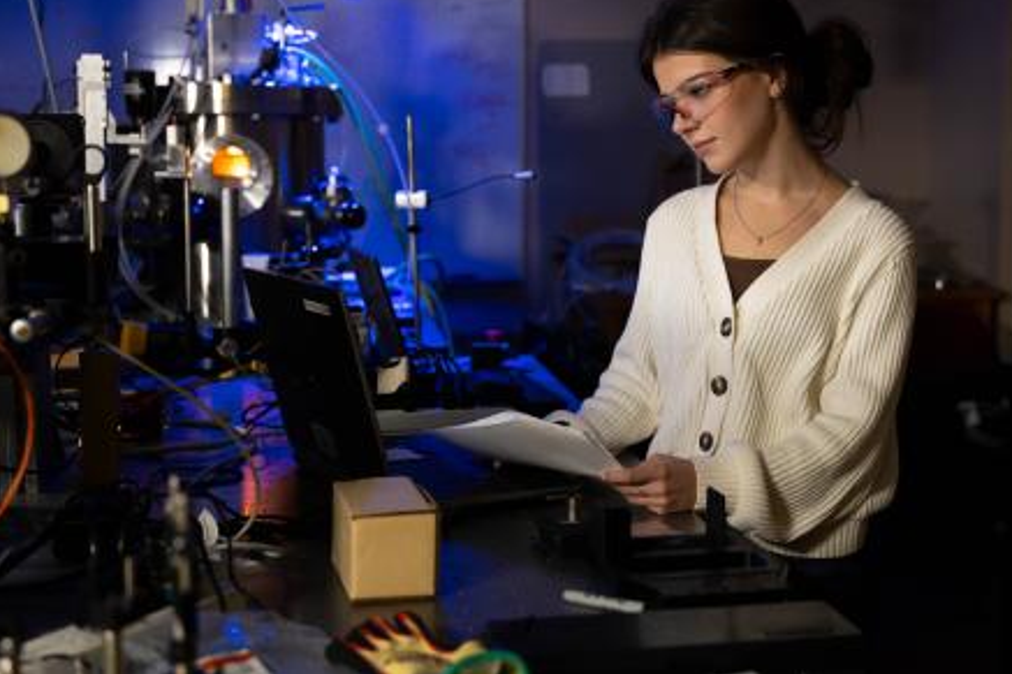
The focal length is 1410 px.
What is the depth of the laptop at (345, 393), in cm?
165.0
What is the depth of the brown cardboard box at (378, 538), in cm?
127.4
